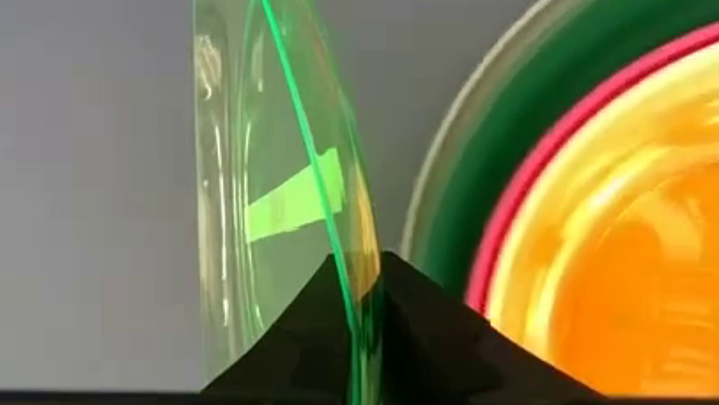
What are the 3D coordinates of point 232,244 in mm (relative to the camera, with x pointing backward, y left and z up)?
(-237, 53, -18)

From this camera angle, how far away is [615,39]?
0.575ft

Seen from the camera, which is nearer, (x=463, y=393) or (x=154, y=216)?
(x=463, y=393)

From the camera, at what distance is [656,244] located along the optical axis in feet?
0.588

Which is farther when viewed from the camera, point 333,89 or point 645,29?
point 333,89

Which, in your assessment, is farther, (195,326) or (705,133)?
(195,326)

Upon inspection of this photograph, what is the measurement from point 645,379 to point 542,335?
32 mm

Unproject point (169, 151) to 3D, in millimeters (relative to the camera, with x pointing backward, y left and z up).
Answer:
(-250, 86, 23)

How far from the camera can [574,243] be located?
179mm

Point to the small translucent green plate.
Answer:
[266, 188]

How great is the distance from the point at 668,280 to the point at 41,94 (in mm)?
279

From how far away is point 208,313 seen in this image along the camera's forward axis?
0.783 ft

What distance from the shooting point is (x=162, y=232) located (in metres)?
0.248

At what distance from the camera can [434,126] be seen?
0.220 metres

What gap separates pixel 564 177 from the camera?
6.84 inches

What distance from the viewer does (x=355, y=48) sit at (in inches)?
9.04

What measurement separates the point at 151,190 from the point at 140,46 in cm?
6.9

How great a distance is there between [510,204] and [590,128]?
0.031m
